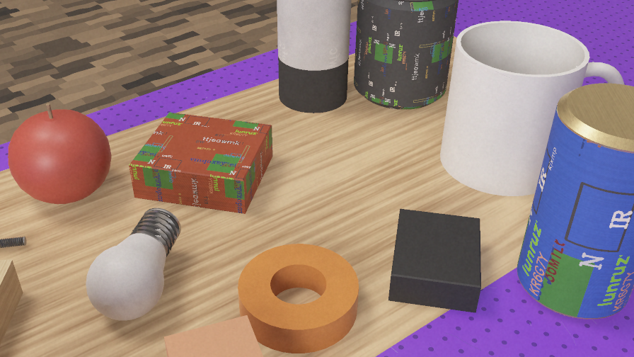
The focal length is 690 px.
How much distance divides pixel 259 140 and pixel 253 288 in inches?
5.45

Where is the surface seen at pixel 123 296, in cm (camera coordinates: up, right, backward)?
(-6.3, -10.3, -36.8)

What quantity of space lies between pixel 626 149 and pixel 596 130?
1.6 centimetres

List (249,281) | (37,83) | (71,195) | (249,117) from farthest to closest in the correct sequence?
(37,83), (249,117), (71,195), (249,281)

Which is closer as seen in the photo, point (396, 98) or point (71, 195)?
point (71, 195)

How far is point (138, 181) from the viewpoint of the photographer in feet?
1.557

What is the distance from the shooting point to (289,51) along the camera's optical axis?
1.830 feet

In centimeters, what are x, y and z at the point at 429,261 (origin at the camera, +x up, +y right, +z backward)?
(-4.9, 6.6, -40.4)

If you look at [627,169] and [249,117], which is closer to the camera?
[627,169]

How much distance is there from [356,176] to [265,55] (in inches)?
8.49

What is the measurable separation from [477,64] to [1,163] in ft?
1.161

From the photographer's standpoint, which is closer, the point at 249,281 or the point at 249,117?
the point at 249,281

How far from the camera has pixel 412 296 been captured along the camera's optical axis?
401 mm

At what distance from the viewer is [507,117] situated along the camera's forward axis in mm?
458

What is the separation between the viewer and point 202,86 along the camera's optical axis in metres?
0.620

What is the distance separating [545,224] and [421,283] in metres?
0.076

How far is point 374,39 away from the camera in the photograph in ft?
1.832

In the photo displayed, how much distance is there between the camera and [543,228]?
381mm

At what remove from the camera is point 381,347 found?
0.379 meters

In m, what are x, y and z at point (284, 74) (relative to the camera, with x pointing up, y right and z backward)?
(0.087, -0.028, -0.577)

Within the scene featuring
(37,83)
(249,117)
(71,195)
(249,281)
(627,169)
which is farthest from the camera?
(37,83)

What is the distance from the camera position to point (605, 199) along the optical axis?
0.345 metres

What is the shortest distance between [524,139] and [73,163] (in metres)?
0.298
